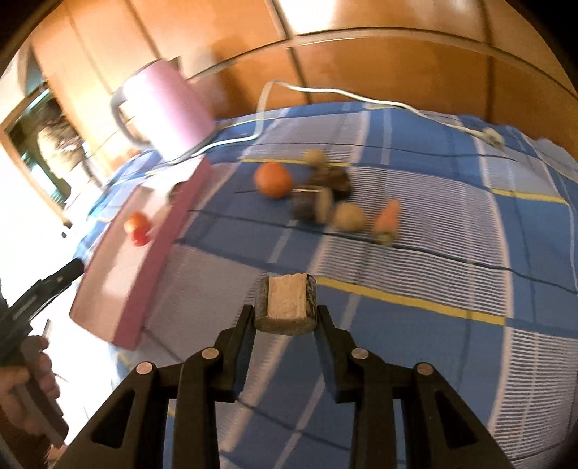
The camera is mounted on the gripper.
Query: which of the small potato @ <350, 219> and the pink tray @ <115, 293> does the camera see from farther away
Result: pink tray
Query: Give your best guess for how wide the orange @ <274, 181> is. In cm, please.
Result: 3.7
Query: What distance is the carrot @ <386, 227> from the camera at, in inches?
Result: 6.5
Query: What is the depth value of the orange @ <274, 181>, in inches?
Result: 8.8
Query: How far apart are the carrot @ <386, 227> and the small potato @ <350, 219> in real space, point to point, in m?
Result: 0.031
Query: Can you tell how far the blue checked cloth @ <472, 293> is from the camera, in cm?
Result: 12.3
